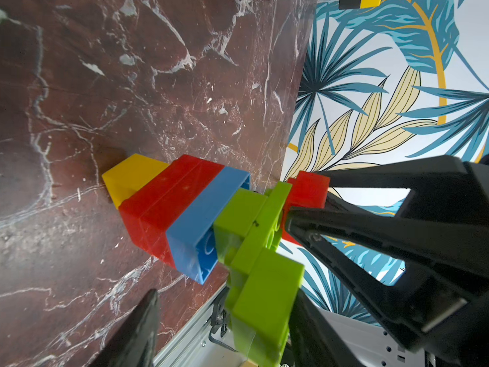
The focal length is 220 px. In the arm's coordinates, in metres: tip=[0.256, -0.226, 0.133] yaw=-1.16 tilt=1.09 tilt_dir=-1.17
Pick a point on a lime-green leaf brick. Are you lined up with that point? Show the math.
Lime-green leaf brick: at (264, 293)
Spot straight below the gripper: (223, 297)
Offset right in the picture ≈ 0.004 m
Offset up in the picture ≈ 0.008 m
Picture right, in the arm's axes = (cos(yaw), sin(yaw)) = (cos(-1.16), sin(-1.16)) = (0.399, -0.917)
Picture up, in the arm's axes = (-sin(yaw), cos(yaw)) = (0.917, 0.399)
Move = offset right · picture right + offset up · picture up = 0.004 · (0.399, -0.917) + 0.008 · (0.917, 0.399) = (0.009, 0.000) m
Goal = tip + move = (0.256, -0.226) + (0.009, 0.000) = (0.265, -0.226) m
Distance to move = √(0.009² + 0.000²) = 0.009 m
Lined up (within 0.02 m)? 0.009 < 0.02, so yes
